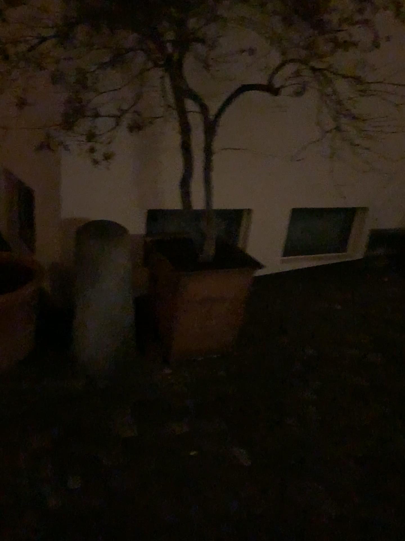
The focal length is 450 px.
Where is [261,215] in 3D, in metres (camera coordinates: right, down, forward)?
(0.41, -0.34, 3.08)

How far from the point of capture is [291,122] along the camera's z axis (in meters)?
2.83

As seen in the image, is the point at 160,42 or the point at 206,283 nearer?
the point at 160,42

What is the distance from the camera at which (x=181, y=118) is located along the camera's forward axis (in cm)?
196

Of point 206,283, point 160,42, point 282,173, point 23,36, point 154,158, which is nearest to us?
point 23,36

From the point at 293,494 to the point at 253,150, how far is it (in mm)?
1920

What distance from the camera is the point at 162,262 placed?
93.0 inches

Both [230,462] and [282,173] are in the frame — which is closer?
[230,462]

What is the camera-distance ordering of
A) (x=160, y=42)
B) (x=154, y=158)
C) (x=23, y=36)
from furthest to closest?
(x=154, y=158)
(x=160, y=42)
(x=23, y=36)

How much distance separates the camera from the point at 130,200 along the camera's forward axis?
2.58 meters

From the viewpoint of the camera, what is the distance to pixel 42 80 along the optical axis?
5.63 ft

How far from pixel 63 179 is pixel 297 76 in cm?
131

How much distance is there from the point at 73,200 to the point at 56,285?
1.65 ft

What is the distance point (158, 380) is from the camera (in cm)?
233

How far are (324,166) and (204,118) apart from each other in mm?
1346

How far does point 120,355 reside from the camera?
2342 mm

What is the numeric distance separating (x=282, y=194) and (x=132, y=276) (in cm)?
134

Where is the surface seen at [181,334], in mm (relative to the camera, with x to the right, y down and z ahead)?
(-104, 355, 2299)

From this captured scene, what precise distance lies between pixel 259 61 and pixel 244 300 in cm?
145

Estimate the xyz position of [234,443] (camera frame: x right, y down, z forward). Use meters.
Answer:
(0.14, 0.77, 1.92)

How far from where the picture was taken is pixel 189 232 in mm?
2762

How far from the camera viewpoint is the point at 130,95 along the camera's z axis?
2027mm
